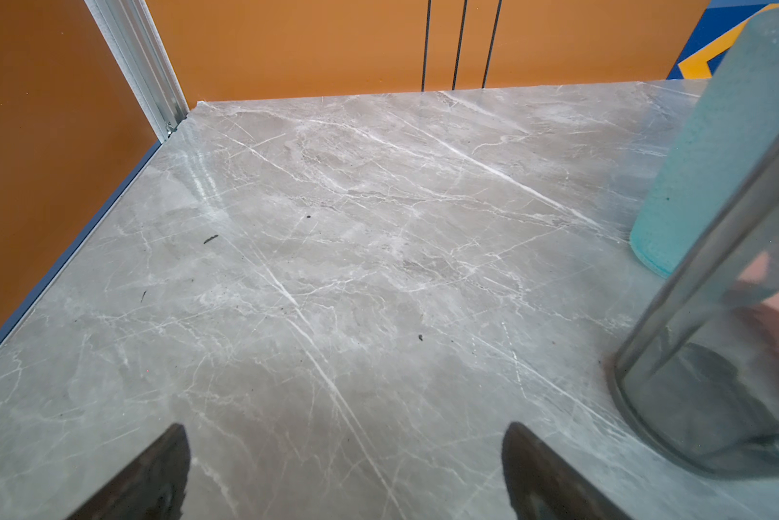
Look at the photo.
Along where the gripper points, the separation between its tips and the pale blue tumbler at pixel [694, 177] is 4 inches.
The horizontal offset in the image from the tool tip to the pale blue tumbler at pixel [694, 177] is 7 inches to the right.
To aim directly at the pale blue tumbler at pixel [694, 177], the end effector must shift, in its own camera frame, up.
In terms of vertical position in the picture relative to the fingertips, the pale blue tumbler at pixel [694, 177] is further up.
